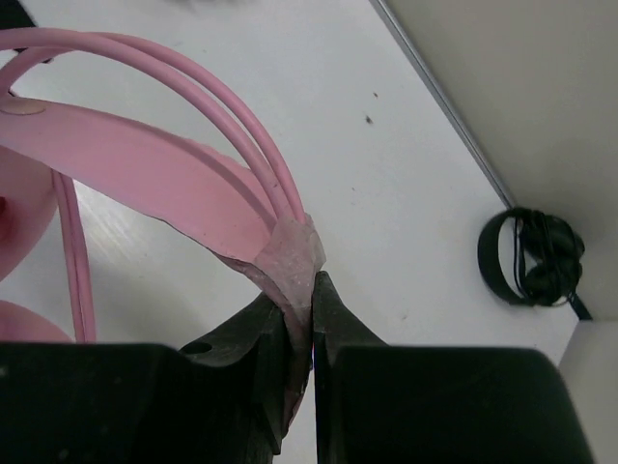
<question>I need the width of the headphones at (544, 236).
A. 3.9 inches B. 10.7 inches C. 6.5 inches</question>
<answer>C</answer>
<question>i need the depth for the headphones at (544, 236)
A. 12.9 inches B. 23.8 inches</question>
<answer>B</answer>
